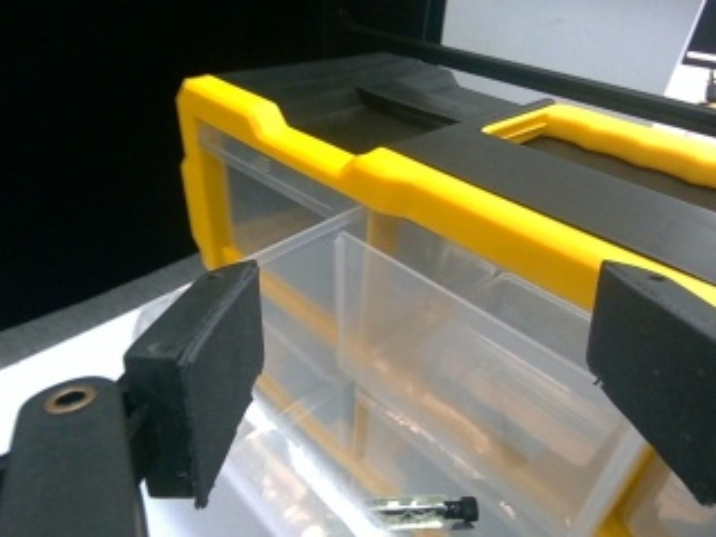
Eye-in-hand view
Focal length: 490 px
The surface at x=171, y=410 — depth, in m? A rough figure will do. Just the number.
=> 0.07
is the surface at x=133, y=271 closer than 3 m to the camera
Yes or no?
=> Yes
